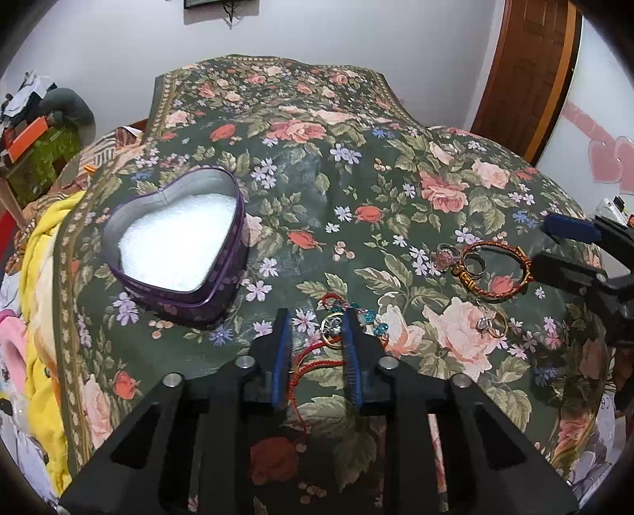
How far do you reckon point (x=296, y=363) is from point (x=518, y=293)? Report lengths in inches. About 6.7 inches apart.
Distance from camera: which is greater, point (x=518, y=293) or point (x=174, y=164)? Point (x=174, y=164) is farther.
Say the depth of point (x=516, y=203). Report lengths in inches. Around 6.9 inches.
